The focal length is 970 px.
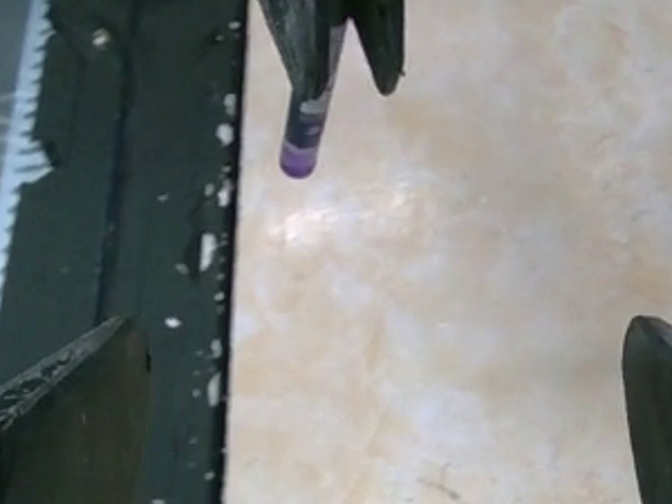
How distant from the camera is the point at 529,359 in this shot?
377 mm

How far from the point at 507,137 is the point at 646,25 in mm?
79

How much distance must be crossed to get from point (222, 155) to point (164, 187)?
3.2 cm

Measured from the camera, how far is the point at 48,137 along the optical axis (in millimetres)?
502

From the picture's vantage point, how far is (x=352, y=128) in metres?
0.448

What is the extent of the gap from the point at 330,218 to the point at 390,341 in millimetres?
66

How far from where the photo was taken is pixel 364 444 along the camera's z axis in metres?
0.389

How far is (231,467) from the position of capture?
406 mm

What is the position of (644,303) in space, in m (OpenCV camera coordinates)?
(0.120, 0.020, 0.368)

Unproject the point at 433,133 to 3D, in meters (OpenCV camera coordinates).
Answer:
(0.044, -0.053, 0.431)

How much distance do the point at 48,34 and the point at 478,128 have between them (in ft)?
0.829

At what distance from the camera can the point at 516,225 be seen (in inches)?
15.75

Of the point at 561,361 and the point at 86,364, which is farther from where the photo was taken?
the point at 561,361

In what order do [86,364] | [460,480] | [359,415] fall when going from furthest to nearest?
[359,415], [460,480], [86,364]

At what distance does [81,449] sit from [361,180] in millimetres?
324

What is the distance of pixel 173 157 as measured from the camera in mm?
475

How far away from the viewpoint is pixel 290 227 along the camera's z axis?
1.442 ft

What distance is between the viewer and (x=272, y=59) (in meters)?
0.481

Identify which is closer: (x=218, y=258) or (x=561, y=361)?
(x=561, y=361)

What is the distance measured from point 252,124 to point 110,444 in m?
0.349

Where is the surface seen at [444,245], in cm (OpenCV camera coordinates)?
(4.7, -0.3, 40.9)

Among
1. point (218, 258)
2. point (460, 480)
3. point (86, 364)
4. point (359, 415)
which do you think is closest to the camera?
point (86, 364)
